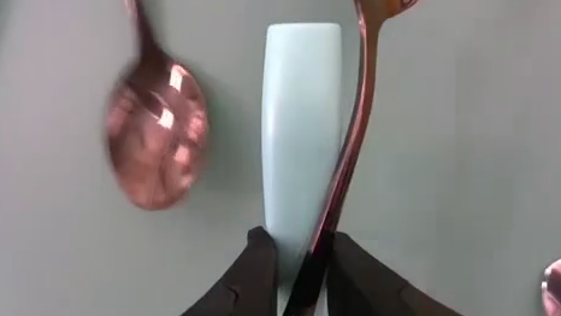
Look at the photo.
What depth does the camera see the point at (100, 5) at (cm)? It's about 15.7 cm away.
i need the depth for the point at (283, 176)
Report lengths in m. About 0.097 m.
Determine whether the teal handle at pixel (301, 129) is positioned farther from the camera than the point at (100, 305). no
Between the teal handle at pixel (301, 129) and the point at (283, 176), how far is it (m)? roughly 0.012 m
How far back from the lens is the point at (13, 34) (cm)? About 16.5 cm.
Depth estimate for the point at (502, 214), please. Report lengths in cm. Somewhere near 15.3 cm.
